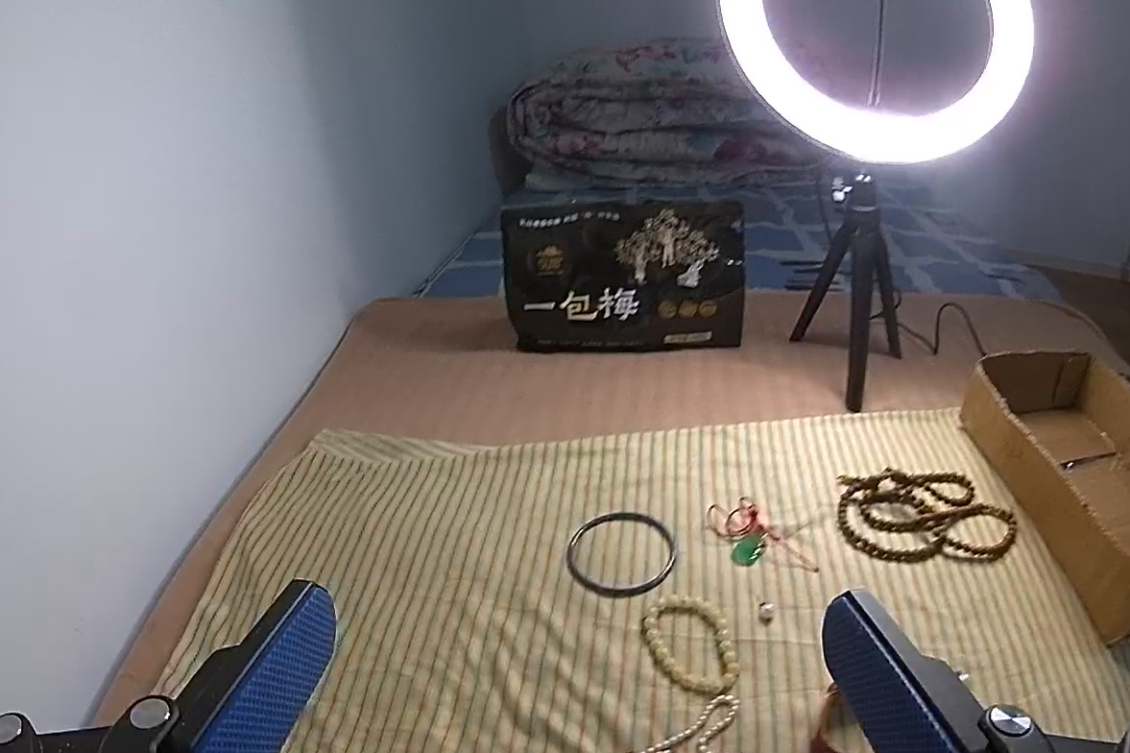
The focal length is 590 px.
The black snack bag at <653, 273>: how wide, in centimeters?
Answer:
14.4 cm.
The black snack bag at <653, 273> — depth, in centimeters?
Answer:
55.1 cm.
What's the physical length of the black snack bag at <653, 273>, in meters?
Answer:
0.232 m.
